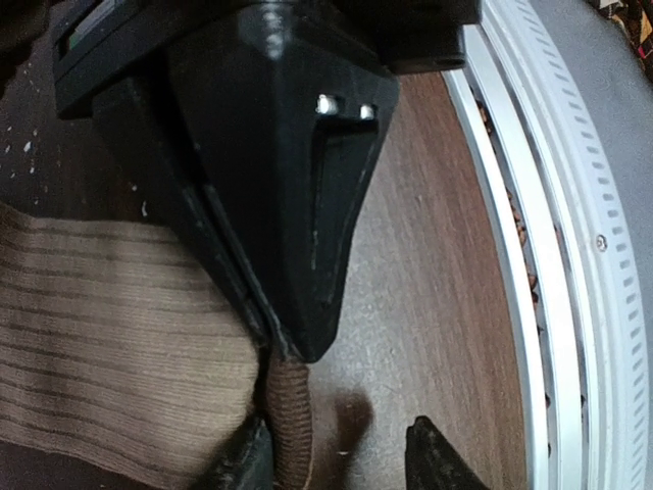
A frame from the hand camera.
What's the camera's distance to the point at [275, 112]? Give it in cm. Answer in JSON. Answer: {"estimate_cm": 4.3}
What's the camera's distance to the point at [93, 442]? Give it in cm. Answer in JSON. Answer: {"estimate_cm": 8.1}
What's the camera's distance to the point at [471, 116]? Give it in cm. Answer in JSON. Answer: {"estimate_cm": 14.9}
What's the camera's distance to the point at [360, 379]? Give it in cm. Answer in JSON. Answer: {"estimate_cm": 11.1}
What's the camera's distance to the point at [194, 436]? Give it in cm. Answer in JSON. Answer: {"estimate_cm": 9.1}
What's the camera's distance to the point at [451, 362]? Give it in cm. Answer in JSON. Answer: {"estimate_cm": 12.1}
